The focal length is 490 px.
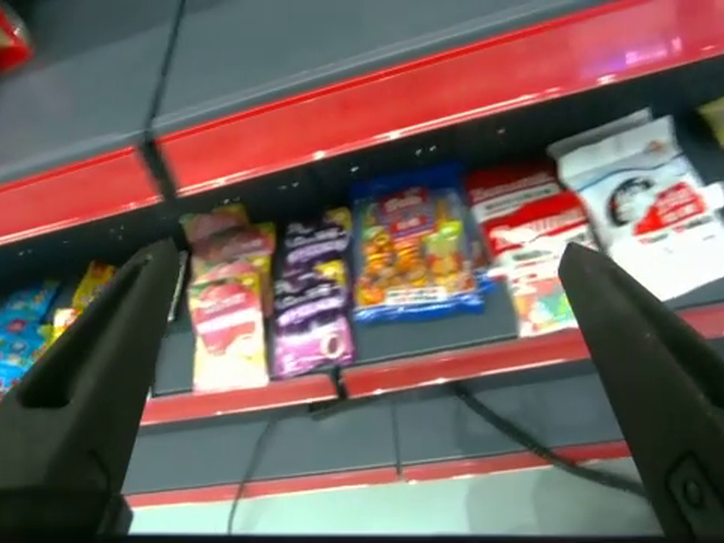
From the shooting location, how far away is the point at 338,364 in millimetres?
648

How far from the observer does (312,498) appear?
3.445 feet

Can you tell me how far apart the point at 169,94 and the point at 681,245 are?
57.7 cm

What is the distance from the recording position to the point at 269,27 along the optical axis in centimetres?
34.8

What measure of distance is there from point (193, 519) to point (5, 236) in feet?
3.013

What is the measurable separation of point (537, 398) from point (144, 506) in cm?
88.5

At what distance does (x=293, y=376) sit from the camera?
66.0 cm

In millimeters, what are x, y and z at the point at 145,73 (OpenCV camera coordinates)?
(-163, -149, 364)

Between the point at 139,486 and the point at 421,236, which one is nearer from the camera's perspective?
the point at 421,236

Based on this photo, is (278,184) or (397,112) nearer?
(397,112)

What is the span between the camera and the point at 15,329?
829mm

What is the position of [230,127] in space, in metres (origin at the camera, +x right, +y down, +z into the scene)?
(-0.082, -0.089, 0.304)

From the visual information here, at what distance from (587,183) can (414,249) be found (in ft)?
0.767

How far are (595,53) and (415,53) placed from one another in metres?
0.095

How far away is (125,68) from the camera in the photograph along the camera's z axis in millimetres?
377

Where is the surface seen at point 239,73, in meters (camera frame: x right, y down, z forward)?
(-0.081, -0.130, 0.323)

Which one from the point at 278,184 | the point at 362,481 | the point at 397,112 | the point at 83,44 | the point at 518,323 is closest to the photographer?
the point at 397,112

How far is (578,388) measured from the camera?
95.8 cm

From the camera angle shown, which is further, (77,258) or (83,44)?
(77,258)

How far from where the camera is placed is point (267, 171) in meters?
0.314

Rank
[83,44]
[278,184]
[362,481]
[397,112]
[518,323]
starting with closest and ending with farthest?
1. [397,112]
2. [83,44]
3. [518,323]
4. [278,184]
5. [362,481]

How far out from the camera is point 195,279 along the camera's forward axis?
2.523ft

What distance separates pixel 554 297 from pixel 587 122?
28.0cm
